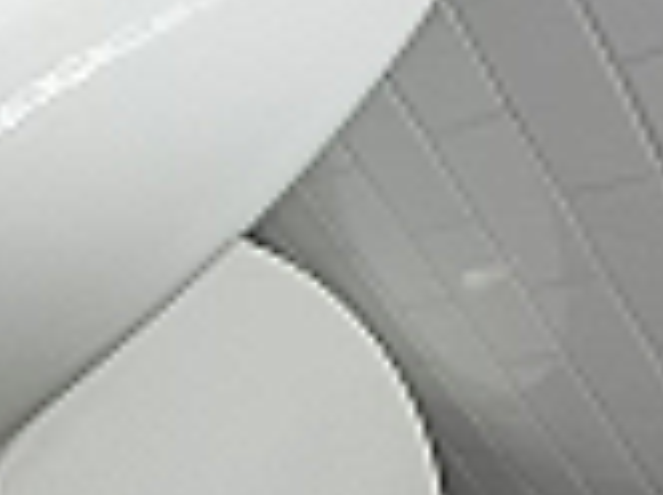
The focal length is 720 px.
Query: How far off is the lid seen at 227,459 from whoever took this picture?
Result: 60.1 cm
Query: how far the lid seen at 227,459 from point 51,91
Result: 47.4 cm
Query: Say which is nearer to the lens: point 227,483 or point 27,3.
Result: point 27,3
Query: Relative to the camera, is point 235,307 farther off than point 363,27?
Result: yes
